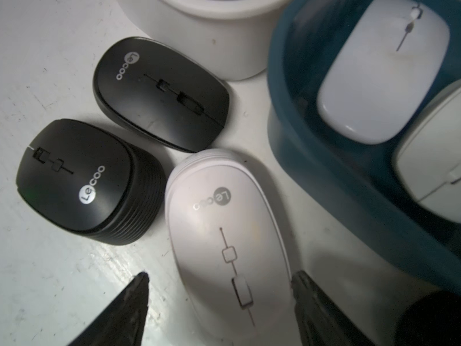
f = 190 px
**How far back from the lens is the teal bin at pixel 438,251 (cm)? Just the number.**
6.0

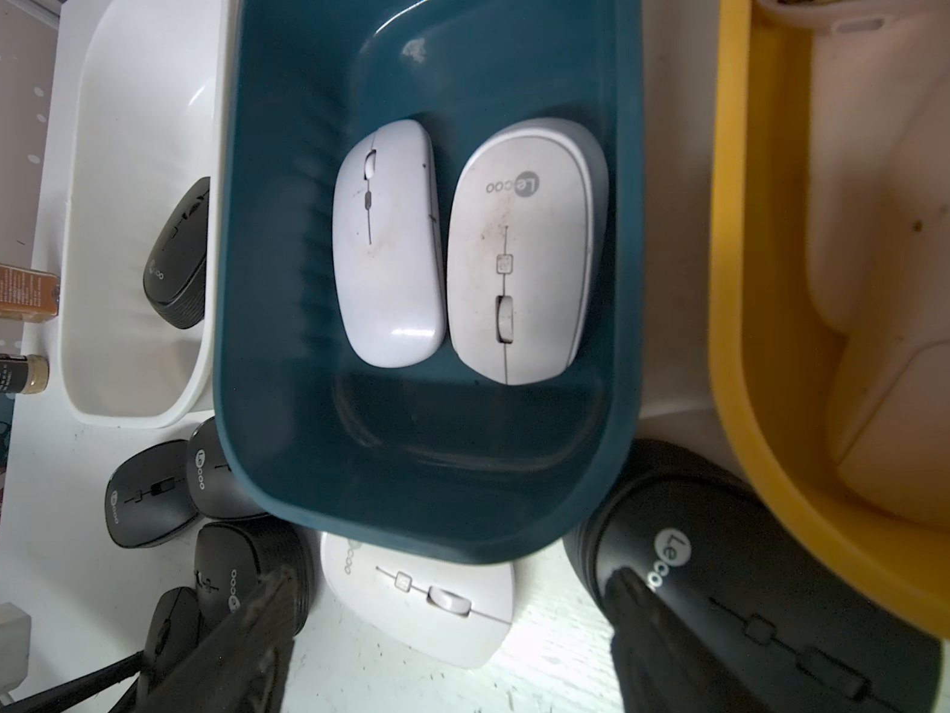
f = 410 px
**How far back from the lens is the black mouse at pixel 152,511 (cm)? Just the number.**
26.3

